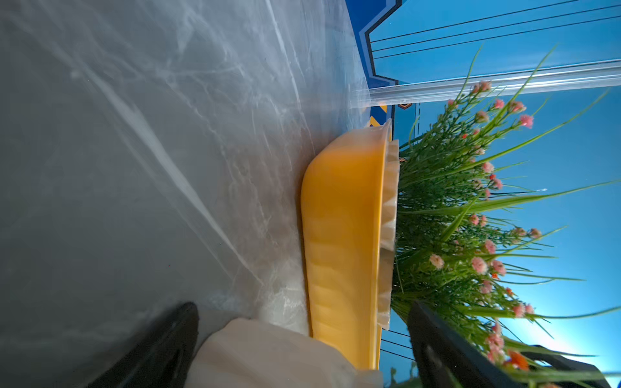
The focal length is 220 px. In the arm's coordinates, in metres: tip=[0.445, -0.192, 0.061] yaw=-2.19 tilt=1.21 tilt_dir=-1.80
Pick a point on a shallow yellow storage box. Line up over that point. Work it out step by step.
Shallow yellow storage box: pixel (352, 174)
Where the gripper would land: (220, 290)
Error right in the picture ≈ 0.088 m
Error up in the picture ≈ 0.054 m
Picture right, in the arm's axes = (cos(yaw), sin(yaw)) = (cos(-2.19), sin(-2.19)) = (-0.580, -0.814)
Picture up, in the arm's axes = (-sin(yaw), cos(yaw)) = (0.814, -0.580)
Move = error right * picture right + error up * picture up = 0.088 * (-0.580, -0.814) + 0.054 * (0.814, -0.580) = (-0.007, -0.103) m
Goal = tip + move = (0.445, -0.192) + (-0.007, -0.103) = (0.438, -0.295) m
Distance to move = sqrt((-0.007)^2 + (-0.103)^2) = 0.103 m
Lined up before the move (within 0.02 m)? 0.103 >= 0.02, so no
